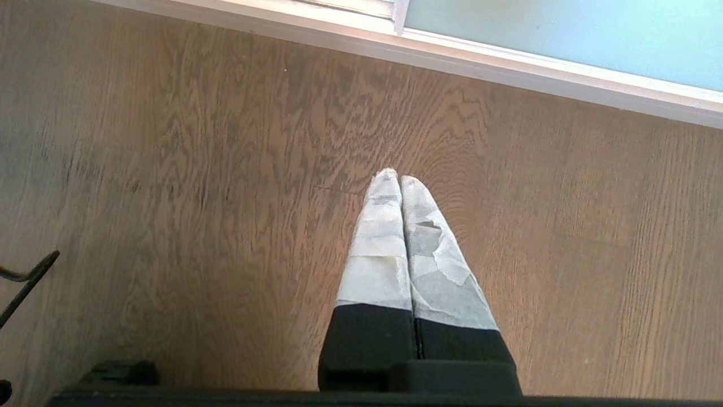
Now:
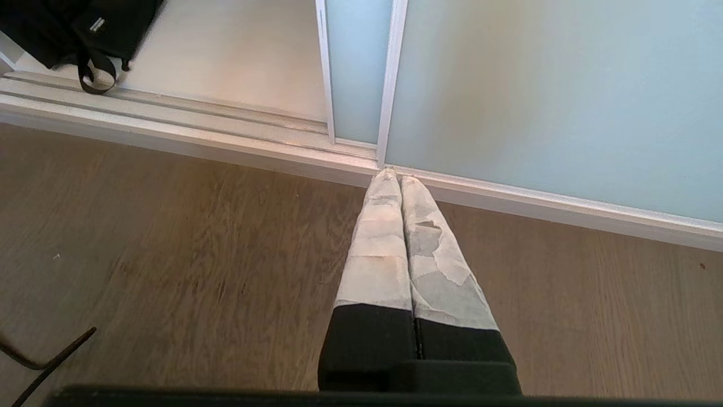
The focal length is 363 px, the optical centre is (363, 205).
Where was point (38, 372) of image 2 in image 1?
[20, 284]
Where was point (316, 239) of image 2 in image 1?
[312, 131]
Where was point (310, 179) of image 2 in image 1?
[302, 45]
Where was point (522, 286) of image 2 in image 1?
[565, 193]
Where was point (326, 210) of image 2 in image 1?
[325, 90]
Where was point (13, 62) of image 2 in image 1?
out of view
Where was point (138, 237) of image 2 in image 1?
[89, 128]
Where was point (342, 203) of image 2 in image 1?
[344, 80]
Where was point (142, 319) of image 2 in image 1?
[116, 228]
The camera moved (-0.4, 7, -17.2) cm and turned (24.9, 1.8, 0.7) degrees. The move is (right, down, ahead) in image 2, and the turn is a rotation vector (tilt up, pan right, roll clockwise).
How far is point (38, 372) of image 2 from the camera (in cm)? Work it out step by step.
Same point in image 1: (20, 284)
Lens distortion: small
With the camera's turn undone = (20, 284) rotated by (-24.9, -1.8, -0.7) degrees = (-85, 494)
Parallax in x = -85 − 38 = -123 px
Pixels from centre = -85 − 363 = -448 px
Depth = (focal length × move right − pixels from centre × move ahead) ÷ parallax = (363 × (-0.4) − (-448) × (-17.2)) ÷ (-123) = (-145.2 − 7705.6) ÷ (-123) = -7850.8 ÷ (-123) = 63.8 cm
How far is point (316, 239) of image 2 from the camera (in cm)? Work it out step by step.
Same point in image 1: (312, 131)
Lens distortion: small
With the camera's turn undone = (312, 131) rotated by (-24.9, -1.8, -0.7) degrees = (300, 292)
Parallax in y = 292 − 239 = 53 px
Pixels from centre = 292 − 205 = 87 px
Depth = (focal length × move down − pixels from centre × move ahead) ÷ parallax = (363 × 7 − 87 × (-17.2)) ÷ 53 = (2541 − (-1496.4)) ÷ 53 = 4037.4 ÷ 53 = 76.2 cm
